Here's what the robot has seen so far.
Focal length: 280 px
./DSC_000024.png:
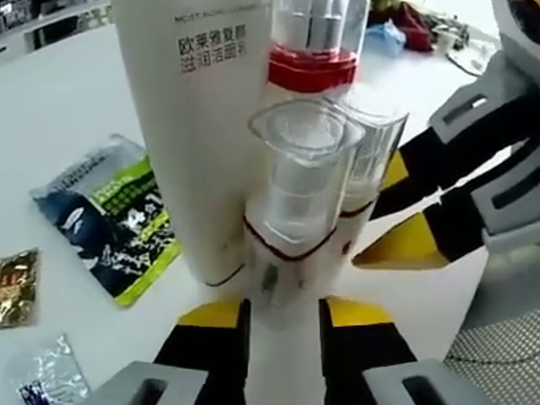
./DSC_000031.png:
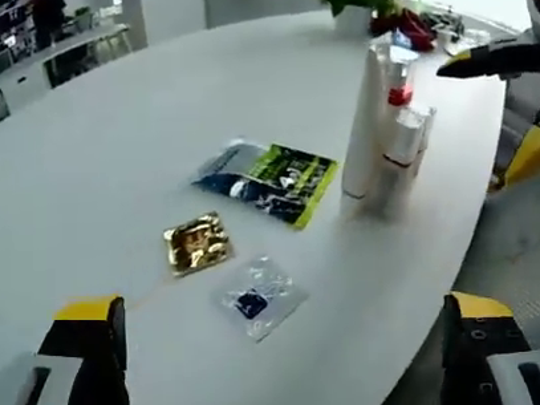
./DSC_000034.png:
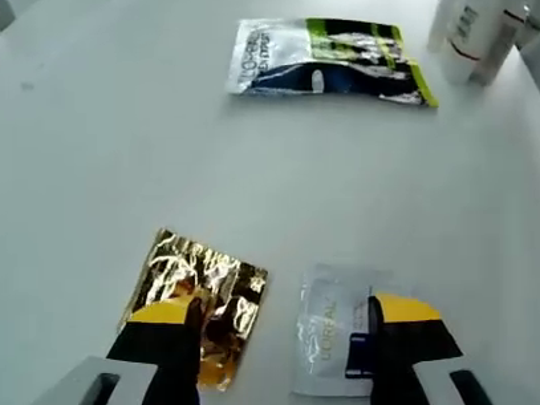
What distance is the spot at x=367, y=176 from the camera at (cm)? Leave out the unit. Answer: 15.5
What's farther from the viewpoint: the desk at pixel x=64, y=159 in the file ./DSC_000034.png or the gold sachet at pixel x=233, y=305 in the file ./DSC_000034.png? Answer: desk
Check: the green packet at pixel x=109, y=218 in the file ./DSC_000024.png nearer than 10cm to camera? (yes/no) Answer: No.
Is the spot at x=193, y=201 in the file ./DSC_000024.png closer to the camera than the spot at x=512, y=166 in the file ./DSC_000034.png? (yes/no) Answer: Yes.
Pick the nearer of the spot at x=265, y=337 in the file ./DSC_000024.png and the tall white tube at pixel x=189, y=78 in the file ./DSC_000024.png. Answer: tall white tube at pixel x=189, y=78 in the file ./DSC_000024.png
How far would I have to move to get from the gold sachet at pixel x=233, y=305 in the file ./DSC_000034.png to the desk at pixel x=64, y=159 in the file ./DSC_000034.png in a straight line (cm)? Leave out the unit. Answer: 16.5
